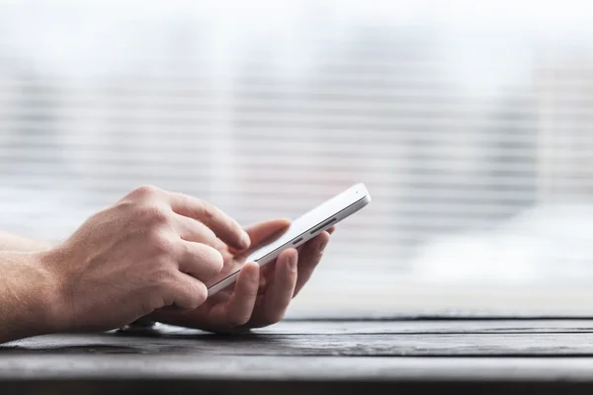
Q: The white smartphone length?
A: 13.2 cm.
